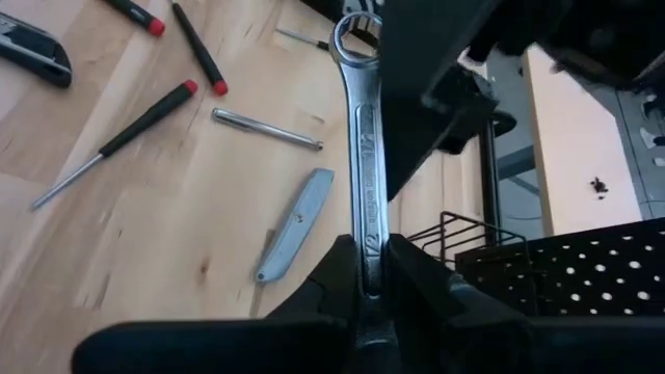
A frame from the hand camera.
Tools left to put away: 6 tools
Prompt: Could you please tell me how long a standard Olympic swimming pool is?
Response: A standard Olympic swimming pool is 50 metres long.

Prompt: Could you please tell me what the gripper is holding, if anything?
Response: A silver wrench

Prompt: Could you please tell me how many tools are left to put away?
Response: There are 6 tools left to put away.

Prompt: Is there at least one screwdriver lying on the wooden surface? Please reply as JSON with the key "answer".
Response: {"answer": "yes"}

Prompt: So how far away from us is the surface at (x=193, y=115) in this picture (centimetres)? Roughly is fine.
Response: roughly 34 cm

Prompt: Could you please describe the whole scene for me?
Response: The view looks over a light wooden work surface with hand tools scattered on it, including screwdrivers with red-ended dark handles and a grey utility knife. A shiny wrench is held in the foreground by dark gripper fingers. To the right are a black wire basket, a black panel with holes and a paler surface beyond.

